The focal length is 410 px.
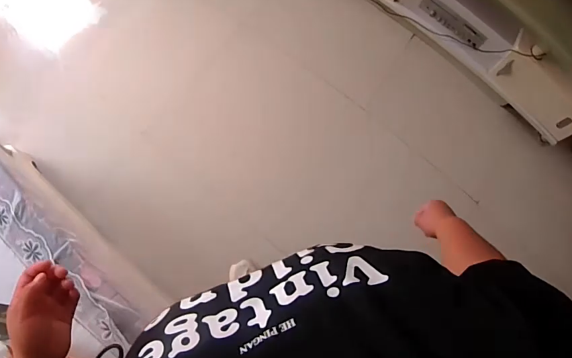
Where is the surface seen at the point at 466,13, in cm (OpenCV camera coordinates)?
(65.5, -52.1, 124.6)

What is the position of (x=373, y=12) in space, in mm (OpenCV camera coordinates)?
(363, -616, 1481)

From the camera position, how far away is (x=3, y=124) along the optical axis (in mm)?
1369

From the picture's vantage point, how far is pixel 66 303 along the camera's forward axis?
40.4cm

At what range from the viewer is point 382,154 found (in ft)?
4.590

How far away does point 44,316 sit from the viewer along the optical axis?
37.2cm

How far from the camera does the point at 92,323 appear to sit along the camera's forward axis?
0.897 meters

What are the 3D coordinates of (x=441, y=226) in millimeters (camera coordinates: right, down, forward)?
(260, 84, 645)

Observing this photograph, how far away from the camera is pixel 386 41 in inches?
58.31

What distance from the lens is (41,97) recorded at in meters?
1.410

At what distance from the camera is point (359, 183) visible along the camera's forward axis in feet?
4.477

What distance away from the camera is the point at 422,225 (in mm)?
674
